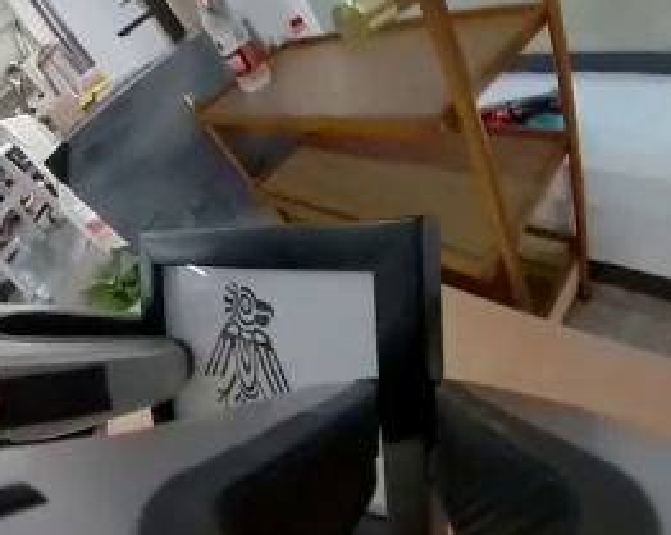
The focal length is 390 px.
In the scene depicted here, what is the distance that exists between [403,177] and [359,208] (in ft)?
0.34

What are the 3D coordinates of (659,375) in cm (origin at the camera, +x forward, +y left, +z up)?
(29.5, -30.1, -11.8)

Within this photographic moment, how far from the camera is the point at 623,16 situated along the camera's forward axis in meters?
0.46

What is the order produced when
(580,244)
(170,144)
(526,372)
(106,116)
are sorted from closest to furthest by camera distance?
(526,372) < (580,244) < (106,116) < (170,144)

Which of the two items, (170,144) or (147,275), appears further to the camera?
(170,144)

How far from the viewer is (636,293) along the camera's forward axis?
0.76m

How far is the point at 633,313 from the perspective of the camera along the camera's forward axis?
0.74 metres

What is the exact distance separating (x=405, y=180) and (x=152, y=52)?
4.896 ft

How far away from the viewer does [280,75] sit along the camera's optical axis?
71.0 cm

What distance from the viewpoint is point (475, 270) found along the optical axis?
478 mm

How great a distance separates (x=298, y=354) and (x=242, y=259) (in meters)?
0.04

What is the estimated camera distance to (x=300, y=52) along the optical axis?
767 mm

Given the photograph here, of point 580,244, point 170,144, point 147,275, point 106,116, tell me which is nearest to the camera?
point 147,275

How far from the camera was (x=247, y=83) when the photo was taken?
0.73 meters

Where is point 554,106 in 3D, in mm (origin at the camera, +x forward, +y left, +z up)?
(593, -398, 288)

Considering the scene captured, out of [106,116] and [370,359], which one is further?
[106,116]

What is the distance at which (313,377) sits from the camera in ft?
0.44

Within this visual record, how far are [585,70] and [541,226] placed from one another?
373mm

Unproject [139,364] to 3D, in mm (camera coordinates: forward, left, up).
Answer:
(157, 80, -41)

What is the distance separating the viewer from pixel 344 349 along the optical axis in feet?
0.42

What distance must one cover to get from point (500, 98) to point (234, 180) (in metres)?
0.67

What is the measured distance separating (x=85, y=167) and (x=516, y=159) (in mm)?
854

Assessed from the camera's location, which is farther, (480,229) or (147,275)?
(480,229)
